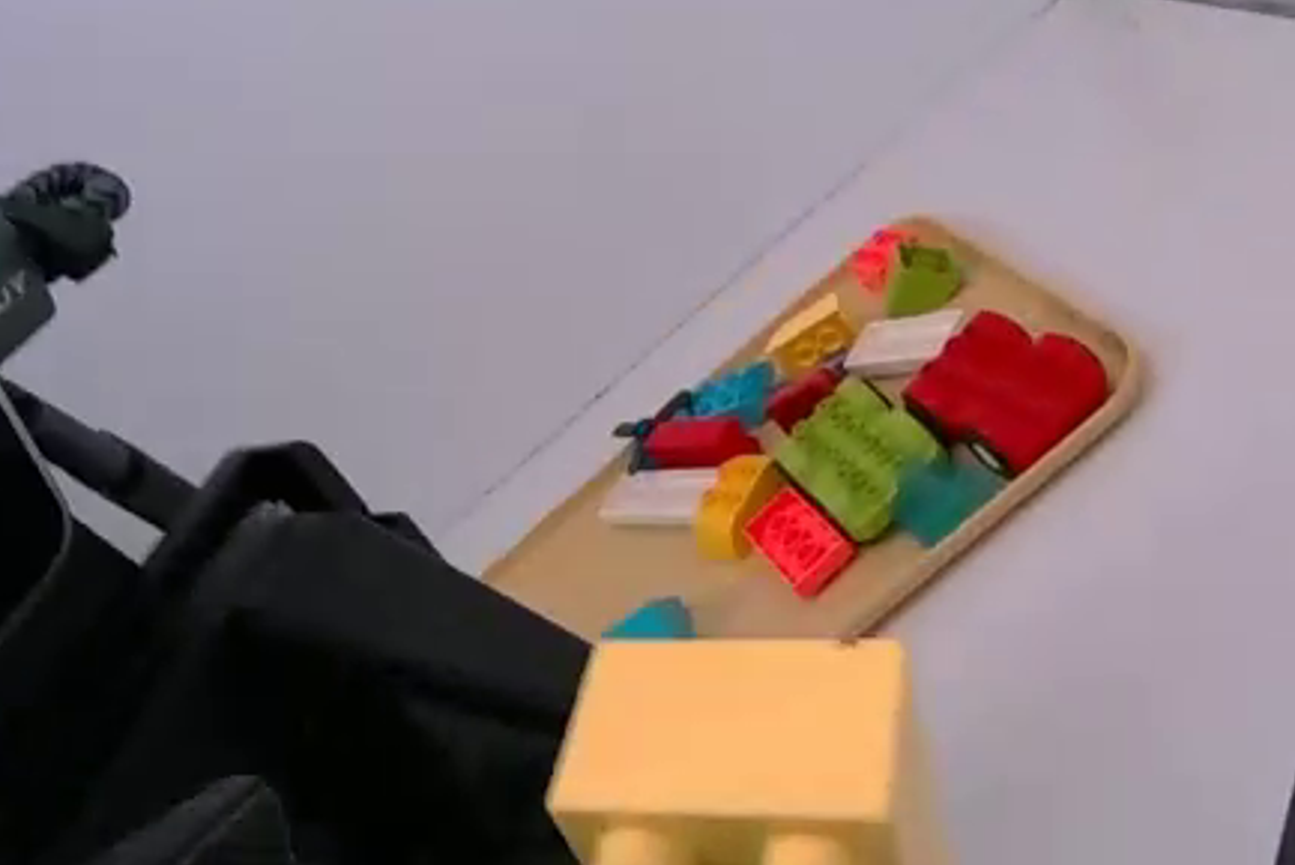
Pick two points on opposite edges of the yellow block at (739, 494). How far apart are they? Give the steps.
Real size ≈ 5.6 cm
Opposite edges: (708, 555), (761, 455)
Apparent size = √((761 − 708)² + (555 − 455)²) = 113 px
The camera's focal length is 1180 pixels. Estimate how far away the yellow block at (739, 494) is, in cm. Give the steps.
Depth = focal length × real size ÷ apparent size = 1180 × 5.6 ÷ 113 = 58.5 cm
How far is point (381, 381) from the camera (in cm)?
75.6
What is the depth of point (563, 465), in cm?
77.7
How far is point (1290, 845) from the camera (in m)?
0.094
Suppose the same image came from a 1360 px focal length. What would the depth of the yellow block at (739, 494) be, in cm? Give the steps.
Depth = focal length × real size ÷ apparent size = 1360 × 5.6 ÷ 113 = 67.4 cm
